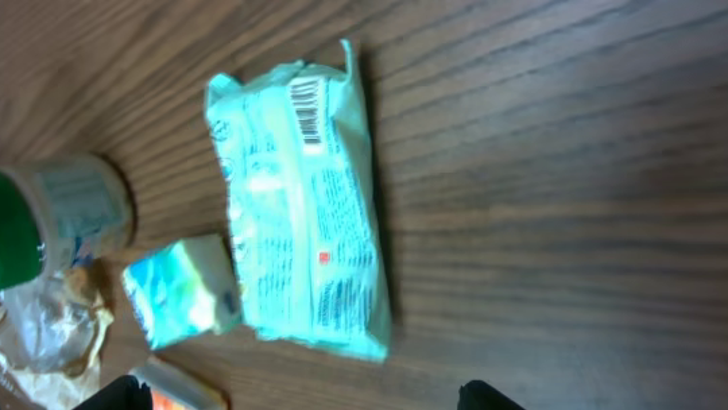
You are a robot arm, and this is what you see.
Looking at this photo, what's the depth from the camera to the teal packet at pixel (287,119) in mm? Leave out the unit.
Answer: 169
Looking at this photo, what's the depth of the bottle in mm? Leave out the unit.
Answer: 226
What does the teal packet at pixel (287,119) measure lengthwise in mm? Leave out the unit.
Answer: 122
